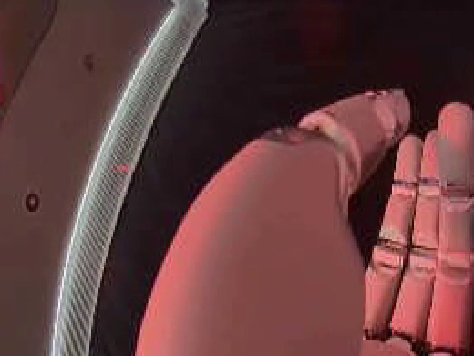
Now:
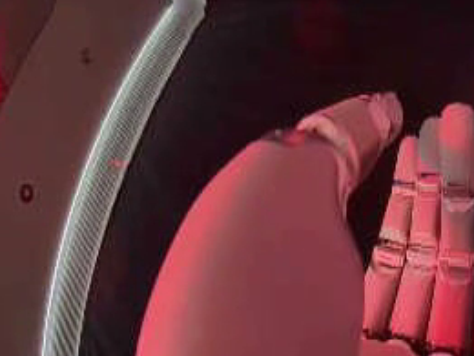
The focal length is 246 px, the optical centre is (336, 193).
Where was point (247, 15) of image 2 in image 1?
[249, 15]
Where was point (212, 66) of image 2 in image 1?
[216, 67]
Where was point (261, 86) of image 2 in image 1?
[266, 84]
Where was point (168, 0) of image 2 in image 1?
[170, 4]
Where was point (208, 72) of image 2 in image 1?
[212, 73]
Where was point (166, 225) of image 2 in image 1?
[174, 229]
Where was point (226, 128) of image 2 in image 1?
[232, 128]
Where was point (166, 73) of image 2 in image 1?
[170, 77]
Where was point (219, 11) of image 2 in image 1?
[221, 13]
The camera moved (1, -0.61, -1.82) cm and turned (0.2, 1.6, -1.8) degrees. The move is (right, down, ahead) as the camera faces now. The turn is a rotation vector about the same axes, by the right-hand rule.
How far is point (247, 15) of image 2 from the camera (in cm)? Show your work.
Same point in image 1: (249, 15)
Lens distortion: too large to triangulate
Depth ≈ 124.3 cm
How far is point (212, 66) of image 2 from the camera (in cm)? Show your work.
Same point in image 1: (216, 67)
Lens distortion: too large to triangulate
Depth ≈ 117.4 cm
